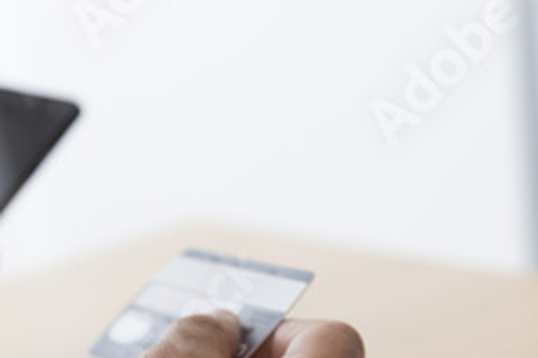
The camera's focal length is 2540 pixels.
Q1. What's the camera depth reading for the blue and white credit card at (x=204, y=298) in inches? Just the number.
A1. 36.7

